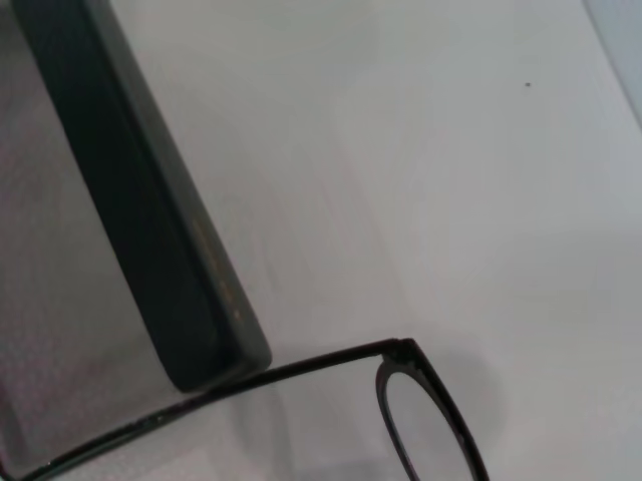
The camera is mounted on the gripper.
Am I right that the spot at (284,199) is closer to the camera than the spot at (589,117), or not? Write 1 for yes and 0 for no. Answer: 1
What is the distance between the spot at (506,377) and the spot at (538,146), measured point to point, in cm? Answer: 12.4 centimetres
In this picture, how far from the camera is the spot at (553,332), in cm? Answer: 27.4 centimetres
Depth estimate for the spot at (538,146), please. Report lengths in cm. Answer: 31.2 centimetres
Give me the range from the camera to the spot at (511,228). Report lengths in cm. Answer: 28.6 centimetres
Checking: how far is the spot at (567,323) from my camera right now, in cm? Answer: 27.9 centimetres
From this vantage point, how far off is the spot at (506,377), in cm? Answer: 25.6 centimetres
